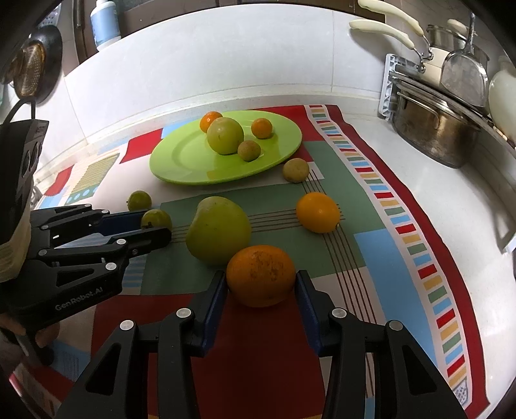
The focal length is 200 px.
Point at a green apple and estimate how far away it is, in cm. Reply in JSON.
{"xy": [219, 230], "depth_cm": 12.6}
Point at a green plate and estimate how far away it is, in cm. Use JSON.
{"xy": [183, 157], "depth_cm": 25.9}
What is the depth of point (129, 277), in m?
0.147
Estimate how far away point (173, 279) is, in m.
0.145
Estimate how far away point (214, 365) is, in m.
0.102
